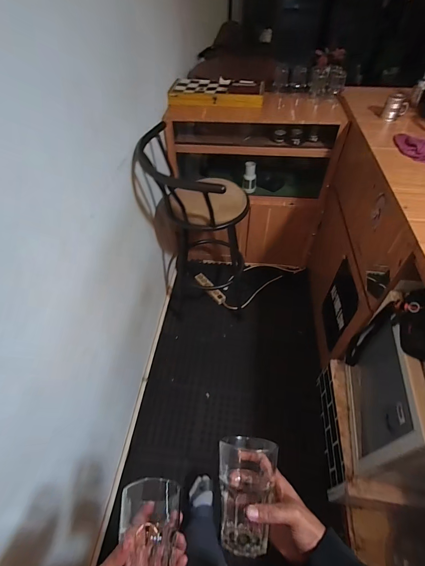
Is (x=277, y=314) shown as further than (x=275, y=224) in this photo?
Yes

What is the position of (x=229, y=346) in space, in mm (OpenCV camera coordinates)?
(98, 370, 1675)

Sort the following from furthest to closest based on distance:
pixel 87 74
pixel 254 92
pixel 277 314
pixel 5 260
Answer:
pixel 277 314, pixel 254 92, pixel 87 74, pixel 5 260

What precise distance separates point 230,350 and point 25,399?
1.145 m

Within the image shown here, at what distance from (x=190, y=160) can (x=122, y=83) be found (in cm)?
113.0

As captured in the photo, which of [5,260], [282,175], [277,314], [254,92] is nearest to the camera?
[5,260]

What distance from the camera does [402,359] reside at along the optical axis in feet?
2.560

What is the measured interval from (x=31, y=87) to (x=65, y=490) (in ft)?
3.508

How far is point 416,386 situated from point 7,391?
3.105 feet

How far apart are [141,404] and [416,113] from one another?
1.936 m

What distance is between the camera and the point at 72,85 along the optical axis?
738 mm

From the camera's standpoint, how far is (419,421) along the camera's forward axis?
0.671 meters

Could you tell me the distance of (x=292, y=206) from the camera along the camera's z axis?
5.758ft

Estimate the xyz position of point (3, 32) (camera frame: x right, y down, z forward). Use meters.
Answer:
(-0.397, -0.477, 0.546)

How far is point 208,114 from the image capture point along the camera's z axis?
149.0 centimetres

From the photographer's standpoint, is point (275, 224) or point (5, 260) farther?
point (275, 224)

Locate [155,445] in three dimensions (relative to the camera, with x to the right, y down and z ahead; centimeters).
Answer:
(-27.6, 78.2, 138.0)

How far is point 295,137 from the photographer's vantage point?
156.3 centimetres

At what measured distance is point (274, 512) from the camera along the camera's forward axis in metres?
0.369

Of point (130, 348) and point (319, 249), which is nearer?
point (130, 348)

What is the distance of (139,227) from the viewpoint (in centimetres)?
123.1

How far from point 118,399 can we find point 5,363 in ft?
2.241

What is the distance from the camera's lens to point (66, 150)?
0.754 metres
